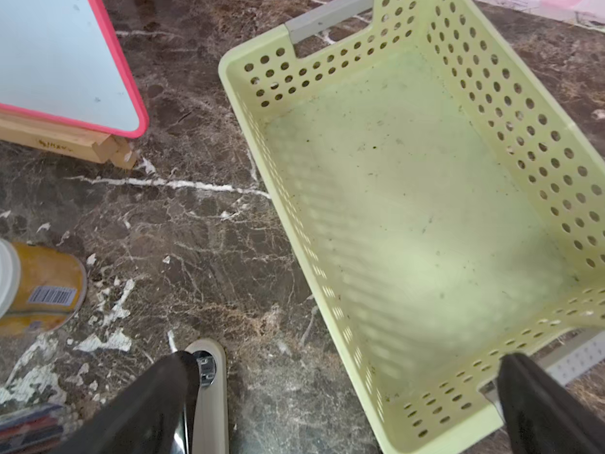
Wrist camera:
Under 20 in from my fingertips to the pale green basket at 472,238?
Yes.

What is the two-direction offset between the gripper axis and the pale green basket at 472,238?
4.6 in right, 3.1 in down.

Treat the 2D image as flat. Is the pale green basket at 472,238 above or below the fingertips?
Above.

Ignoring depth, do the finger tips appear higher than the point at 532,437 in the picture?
Yes.

